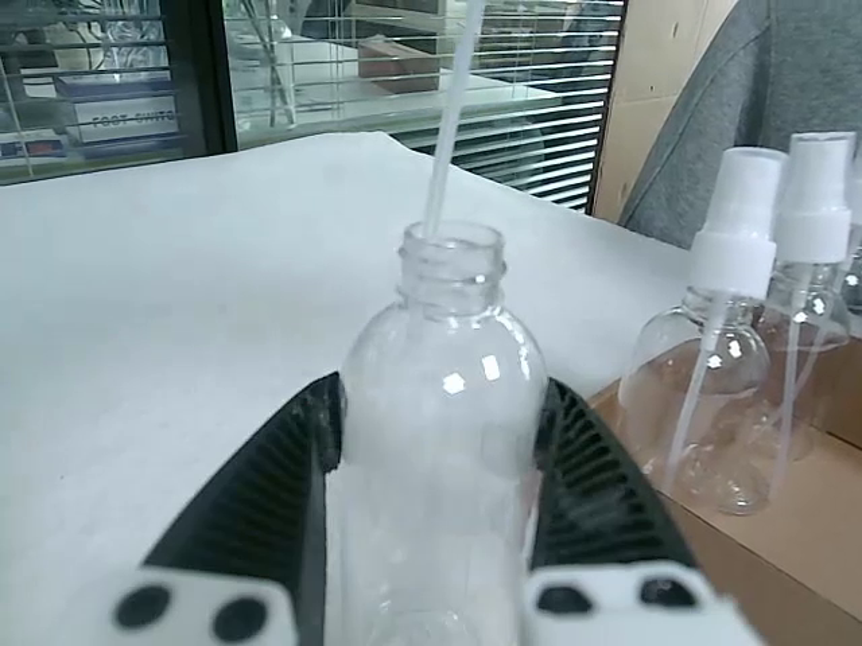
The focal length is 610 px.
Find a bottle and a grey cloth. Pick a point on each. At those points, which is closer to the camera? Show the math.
Bottle: at (445, 377), depth ≈ 11.6 cm
Grey cloth: at (779, 70), depth ≈ 41.0 cm
Compare the depths: 11.6 < 41.0
Closer: bottle
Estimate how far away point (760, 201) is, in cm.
18.6
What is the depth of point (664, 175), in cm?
48.6
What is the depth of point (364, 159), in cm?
67.1
